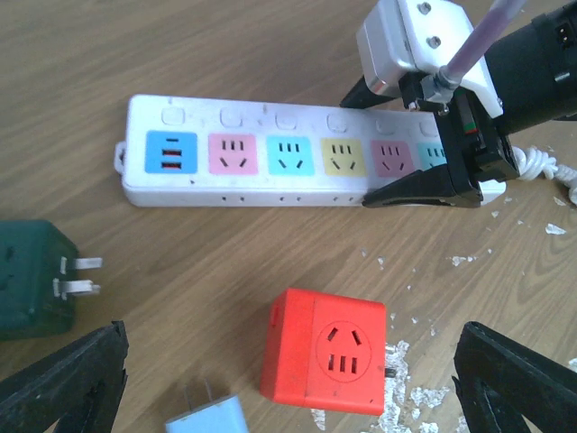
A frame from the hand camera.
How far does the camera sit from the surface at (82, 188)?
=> 25.1 centimeters
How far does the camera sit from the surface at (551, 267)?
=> 31.0 centimeters
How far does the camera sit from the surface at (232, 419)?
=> 19.4 centimeters
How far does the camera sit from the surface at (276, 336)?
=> 20.1 centimeters
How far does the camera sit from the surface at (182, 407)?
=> 21.4 centimeters
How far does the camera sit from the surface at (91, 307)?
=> 22.4 centimeters
